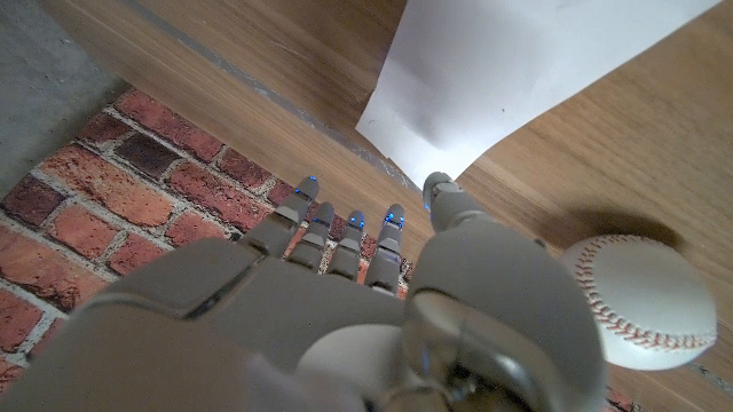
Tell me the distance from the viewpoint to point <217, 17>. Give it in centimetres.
18.2 centimetres
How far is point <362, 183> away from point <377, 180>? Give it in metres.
0.031 metres
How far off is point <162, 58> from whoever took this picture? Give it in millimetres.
290 millimetres
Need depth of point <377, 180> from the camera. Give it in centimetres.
27.2 centimetres
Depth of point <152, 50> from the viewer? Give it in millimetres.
283 millimetres
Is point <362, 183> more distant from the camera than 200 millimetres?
yep
